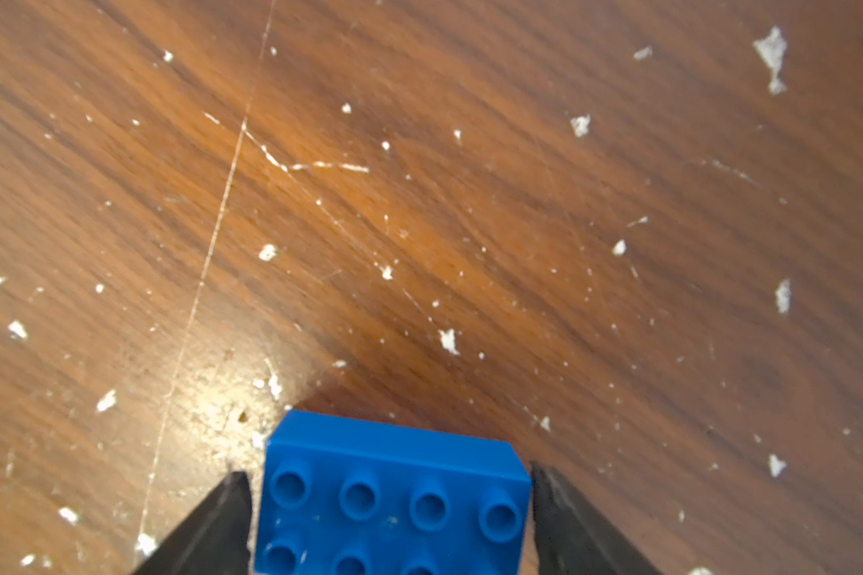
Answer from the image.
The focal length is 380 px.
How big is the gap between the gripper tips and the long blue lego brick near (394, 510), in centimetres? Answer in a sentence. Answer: From the fingertips, the distance to the long blue lego brick near (394, 510) comes to 0.8 cm.
